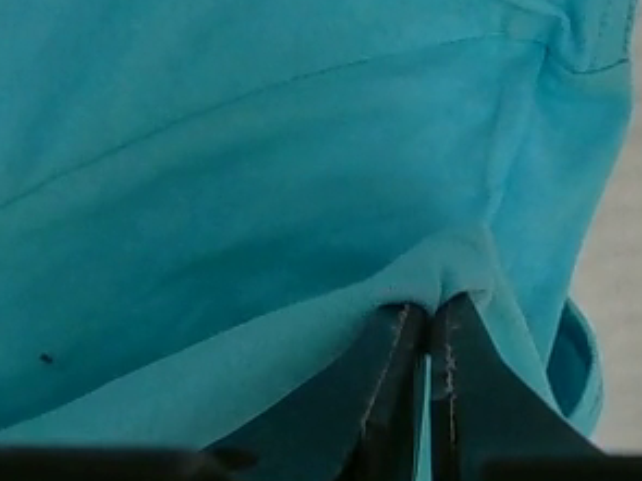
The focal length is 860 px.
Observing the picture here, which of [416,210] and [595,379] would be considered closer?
[416,210]

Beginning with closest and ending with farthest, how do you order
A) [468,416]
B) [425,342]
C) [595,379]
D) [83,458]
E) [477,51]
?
[83,458] → [468,416] → [425,342] → [477,51] → [595,379]

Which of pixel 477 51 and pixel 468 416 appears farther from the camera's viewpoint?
pixel 477 51

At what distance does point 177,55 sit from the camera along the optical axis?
0.189 meters

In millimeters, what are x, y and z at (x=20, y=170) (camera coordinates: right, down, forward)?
(-63, -15, 194)

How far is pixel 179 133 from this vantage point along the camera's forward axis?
0.635 feet

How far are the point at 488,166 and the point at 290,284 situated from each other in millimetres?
53

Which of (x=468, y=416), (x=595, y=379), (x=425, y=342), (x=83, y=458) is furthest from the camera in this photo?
(x=595, y=379)

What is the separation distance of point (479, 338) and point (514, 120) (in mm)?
89

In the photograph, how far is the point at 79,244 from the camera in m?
0.201

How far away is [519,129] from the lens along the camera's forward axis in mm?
191

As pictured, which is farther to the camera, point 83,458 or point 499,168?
point 499,168

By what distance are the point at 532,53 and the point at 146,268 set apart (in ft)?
0.331

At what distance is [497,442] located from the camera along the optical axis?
0.265ft

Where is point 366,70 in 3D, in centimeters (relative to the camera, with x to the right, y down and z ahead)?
(1.0, -3.8, 19.0)

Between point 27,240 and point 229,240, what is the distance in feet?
0.141

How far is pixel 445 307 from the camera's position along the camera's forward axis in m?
0.131

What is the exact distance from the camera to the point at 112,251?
202 mm

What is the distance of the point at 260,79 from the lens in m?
0.191

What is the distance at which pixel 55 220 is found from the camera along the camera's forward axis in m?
0.198

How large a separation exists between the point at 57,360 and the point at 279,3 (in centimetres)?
9.5

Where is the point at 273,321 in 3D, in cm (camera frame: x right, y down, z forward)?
(-0.9, 1.6, 17.6)

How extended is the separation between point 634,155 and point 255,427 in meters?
0.166
